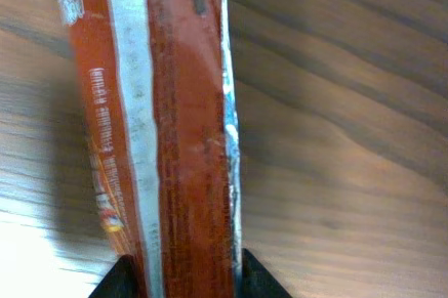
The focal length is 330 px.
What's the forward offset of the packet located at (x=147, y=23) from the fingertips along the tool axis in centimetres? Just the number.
1
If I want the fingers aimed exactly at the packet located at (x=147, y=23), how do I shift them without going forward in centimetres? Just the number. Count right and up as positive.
-1, 7
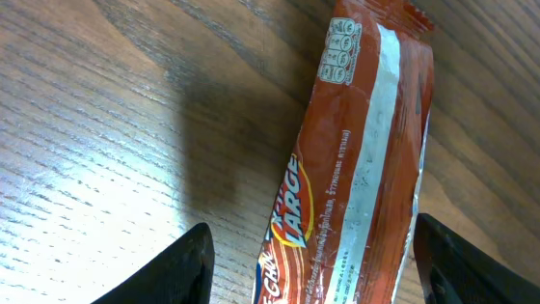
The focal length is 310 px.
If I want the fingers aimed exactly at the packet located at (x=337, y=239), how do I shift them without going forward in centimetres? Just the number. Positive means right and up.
1, 1
